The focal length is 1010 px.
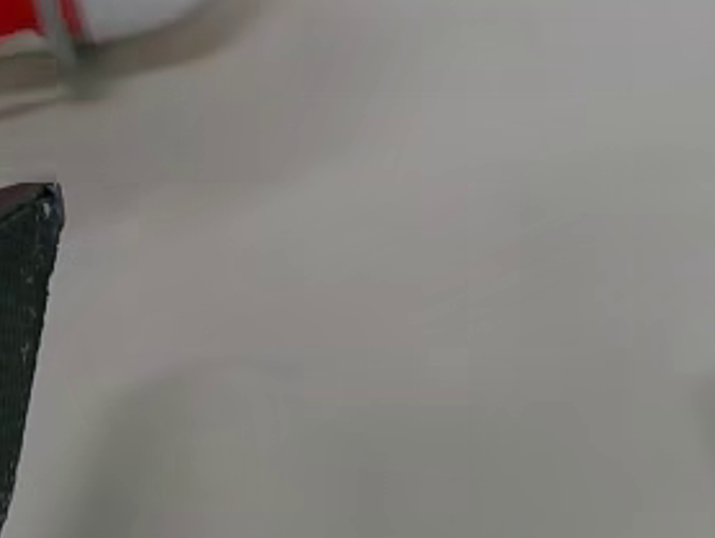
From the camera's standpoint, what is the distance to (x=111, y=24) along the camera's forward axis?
6.71 inches

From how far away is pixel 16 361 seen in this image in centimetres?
8.9

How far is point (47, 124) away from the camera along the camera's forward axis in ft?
0.58

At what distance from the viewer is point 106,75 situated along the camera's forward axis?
7.27 inches
